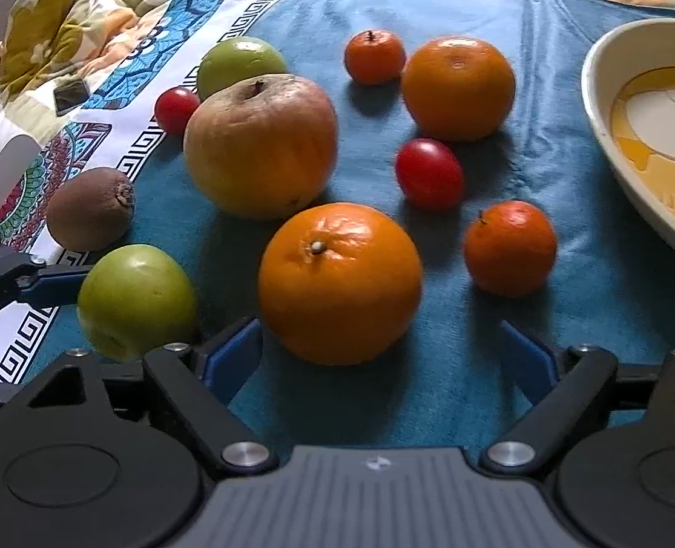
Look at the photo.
Q: Give the depth of the surface at (237, 187) relative to the camera.
A: Somewhere near 19 centimeters.
Q: Along the viewing direction, how far away is the surface at (36, 117)?
A: Approximately 72 centimeters.
Q: Straight-line distance, the surface at (237, 187) to the surface at (306, 354)?
A: approx 8 centimeters
Q: Tell me whether the surface at (111, 48) is closer to the camera than the surface at (306, 354).
A: No.
Q: How far back from the lens is the surface at (163, 408)?
A: 8 centimeters.
Q: Is the surface at (212, 222) nearer the camera than the surface at (460, 119), or is it the reverse?
A: That would be the surface at (460, 119).
Q: Estimate the true distance between the surface at (111, 48) and the surface at (460, 119).
A: ~94 centimeters
